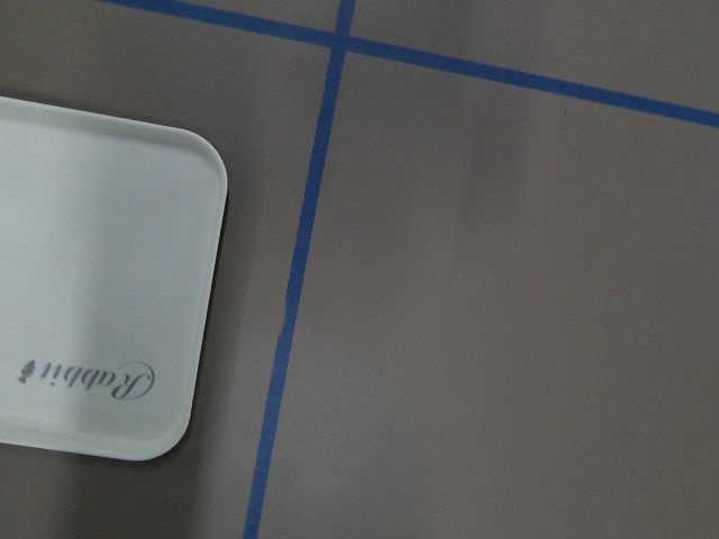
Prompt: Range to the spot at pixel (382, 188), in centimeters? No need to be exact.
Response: ~36 centimeters

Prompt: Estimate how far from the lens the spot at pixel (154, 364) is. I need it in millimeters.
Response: ~350 millimeters

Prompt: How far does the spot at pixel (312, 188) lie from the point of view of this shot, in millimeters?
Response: ~352 millimeters

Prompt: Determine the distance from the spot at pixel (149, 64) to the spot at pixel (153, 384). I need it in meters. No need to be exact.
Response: ~0.21 meters

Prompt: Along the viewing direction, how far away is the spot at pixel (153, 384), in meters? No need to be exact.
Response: ~0.35 meters

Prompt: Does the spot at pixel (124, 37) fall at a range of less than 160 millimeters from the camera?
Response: no

